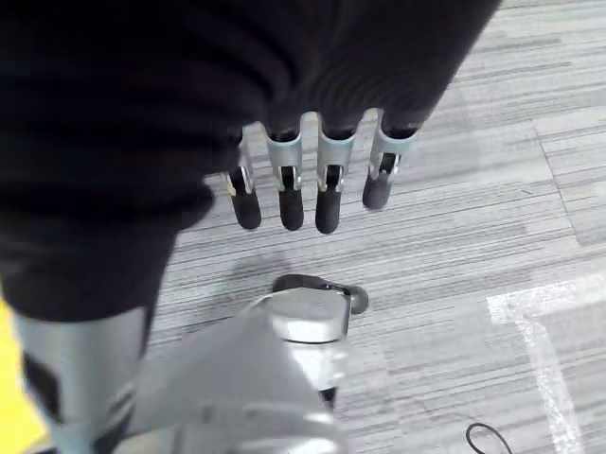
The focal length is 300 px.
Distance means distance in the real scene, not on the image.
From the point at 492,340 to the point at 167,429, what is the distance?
66.1 centimetres

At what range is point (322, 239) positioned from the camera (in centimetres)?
63.5

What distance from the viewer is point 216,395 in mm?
145

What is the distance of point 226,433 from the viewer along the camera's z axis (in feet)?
0.418

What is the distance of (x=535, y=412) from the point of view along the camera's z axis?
0.560 m

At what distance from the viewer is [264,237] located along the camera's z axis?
61.6 cm

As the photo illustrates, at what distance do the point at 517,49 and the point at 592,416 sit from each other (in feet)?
2.721

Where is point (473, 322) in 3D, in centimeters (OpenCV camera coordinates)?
(36.9, 16.1, 59.7)

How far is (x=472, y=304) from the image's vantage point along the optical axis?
1.985 ft

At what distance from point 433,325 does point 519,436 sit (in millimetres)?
246

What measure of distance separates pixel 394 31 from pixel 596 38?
1126mm

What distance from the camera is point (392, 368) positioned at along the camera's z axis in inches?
22.78

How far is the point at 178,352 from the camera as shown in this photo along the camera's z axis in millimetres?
170

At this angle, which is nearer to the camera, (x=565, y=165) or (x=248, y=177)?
(x=248, y=177)

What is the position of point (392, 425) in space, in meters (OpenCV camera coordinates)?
(0.193, 0.343, 0.558)

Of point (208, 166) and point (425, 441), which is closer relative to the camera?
point (208, 166)

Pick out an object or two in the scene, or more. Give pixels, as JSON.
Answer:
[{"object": "floor", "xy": [472, 207]}]

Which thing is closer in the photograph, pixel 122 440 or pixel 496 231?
pixel 122 440
